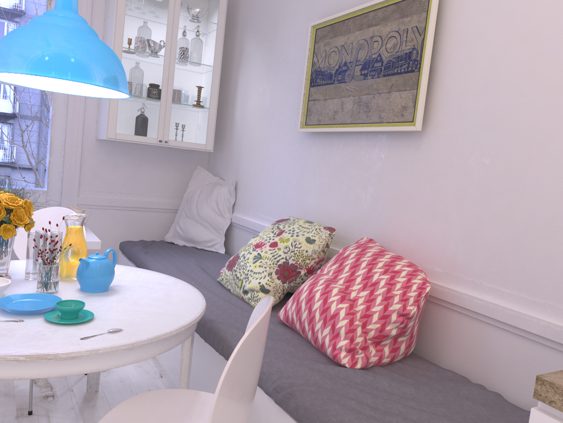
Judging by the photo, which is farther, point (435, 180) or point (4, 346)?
point (435, 180)

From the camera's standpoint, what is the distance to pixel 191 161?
420cm

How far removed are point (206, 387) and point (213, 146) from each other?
2147 mm

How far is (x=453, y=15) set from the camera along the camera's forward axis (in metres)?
2.02

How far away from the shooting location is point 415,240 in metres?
2.14

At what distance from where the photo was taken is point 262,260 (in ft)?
8.05

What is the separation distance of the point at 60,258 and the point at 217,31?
2.42 m

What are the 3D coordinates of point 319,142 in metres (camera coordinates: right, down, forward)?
(0.22, -0.40, 2.82)

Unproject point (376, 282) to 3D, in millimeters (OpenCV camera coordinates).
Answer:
(369, 277, 1899)

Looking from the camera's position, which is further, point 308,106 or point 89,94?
point 308,106

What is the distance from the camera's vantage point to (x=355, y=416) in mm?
1412

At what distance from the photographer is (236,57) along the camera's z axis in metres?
3.88

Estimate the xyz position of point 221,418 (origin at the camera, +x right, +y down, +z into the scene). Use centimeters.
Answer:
(-13, 46, 109)

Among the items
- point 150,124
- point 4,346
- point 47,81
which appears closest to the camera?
point 4,346

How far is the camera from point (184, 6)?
360 cm

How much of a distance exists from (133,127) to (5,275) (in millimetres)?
1844

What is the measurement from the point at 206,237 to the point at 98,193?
3.08ft

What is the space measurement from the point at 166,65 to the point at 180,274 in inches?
64.0

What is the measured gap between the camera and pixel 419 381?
173cm

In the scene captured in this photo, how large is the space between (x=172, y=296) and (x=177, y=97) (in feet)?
7.03

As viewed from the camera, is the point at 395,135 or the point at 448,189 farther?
the point at 395,135

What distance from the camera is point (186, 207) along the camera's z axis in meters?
3.98

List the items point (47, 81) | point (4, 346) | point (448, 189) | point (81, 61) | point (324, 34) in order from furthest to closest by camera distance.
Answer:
point (324, 34) > point (47, 81) > point (448, 189) > point (81, 61) > point (4, 346)
